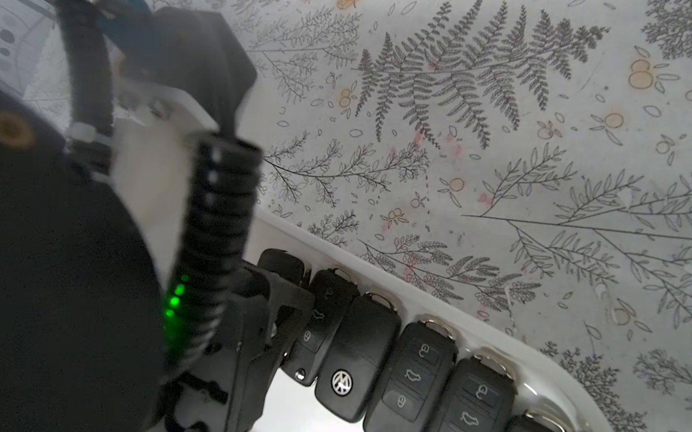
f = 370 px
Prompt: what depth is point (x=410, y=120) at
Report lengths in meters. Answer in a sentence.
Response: Point (x=410, y=120) sits 0.251 m from the camera.

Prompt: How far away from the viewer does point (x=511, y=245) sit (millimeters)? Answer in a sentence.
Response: Point (x=511, y=245) lies at roughly 201 mm from the camera.

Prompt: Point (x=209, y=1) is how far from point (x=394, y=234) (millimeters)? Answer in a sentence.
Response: Taking depth into account, point (x=394, y=234) and point (x=209, y=1) are 301 mm apart.

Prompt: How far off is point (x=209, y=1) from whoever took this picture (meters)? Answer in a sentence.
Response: From where the picture was taken, point (x=209, y=1) is about 0.389 m away.

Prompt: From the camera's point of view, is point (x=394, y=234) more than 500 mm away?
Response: No.

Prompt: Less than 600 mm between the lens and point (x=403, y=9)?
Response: Yes.

